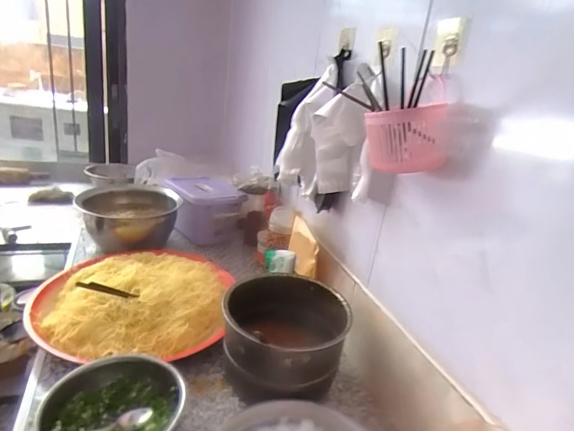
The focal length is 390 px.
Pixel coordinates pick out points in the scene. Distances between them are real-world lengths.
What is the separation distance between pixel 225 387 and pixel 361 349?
285 millimetres

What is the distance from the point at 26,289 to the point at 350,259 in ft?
6.336

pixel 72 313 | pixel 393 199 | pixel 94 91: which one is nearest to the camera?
pixel 393 199

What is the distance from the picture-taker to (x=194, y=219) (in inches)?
50.03

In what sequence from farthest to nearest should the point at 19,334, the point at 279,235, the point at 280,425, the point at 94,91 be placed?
the point at 94,91, the point at 19,334, the point at 279,235, the point at 280,425

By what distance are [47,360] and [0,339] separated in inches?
44.27

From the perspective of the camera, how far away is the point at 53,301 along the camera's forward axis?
34.65 inches

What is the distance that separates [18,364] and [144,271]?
110.4 centimetres

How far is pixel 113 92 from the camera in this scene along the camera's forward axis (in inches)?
81.65

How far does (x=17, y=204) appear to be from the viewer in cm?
156.4

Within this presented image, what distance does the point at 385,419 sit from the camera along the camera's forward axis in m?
0.700

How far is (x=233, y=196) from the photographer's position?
4.095ft

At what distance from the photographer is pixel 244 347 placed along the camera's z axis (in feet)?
2.124

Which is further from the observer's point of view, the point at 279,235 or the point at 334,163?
the point at 279,235

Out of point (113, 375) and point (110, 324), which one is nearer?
point (113, 375)

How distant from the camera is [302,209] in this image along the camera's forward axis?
1.001 metres

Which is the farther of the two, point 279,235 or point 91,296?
point 279,235

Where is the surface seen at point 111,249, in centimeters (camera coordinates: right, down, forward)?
(-51.6, 10.0, 115.6)

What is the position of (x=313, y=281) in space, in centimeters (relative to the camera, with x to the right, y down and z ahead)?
(5.5, 13.7, 81.1)

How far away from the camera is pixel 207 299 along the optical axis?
875mm

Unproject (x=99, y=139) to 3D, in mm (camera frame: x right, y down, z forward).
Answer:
(-1050, -424, 2191)

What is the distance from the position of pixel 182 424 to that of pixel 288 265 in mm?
443

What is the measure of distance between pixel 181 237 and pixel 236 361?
0.733 metres
